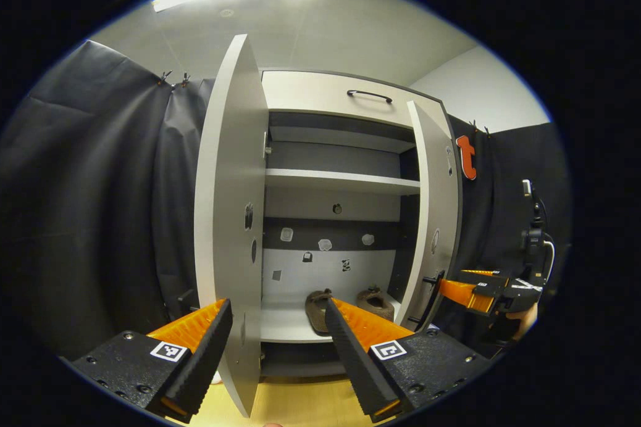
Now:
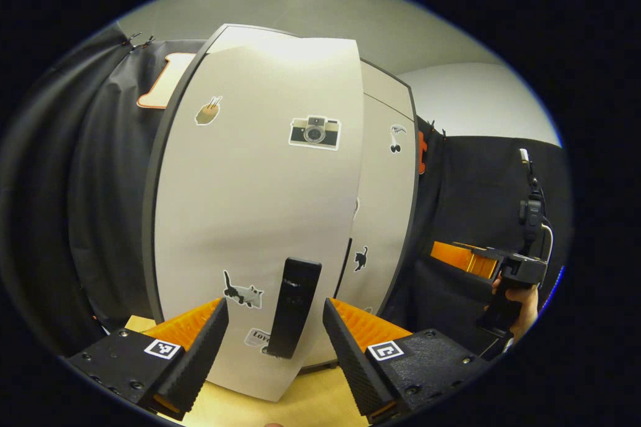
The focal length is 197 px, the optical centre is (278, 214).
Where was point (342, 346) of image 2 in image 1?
on the gripper
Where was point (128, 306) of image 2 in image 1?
hidden
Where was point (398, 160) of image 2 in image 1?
[443, 182]
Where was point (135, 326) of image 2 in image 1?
hidden
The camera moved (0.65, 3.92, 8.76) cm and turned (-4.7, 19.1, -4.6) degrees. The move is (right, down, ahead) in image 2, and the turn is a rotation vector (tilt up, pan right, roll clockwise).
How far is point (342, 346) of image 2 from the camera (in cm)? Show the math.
In image 1: it moves with the camera, so can't triangulate
Depth by eye ≈ 8.8 cm
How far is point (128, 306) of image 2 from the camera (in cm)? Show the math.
In image 1: hidden, so can't triangulate
Depth by eye ≈ 55.6 cm
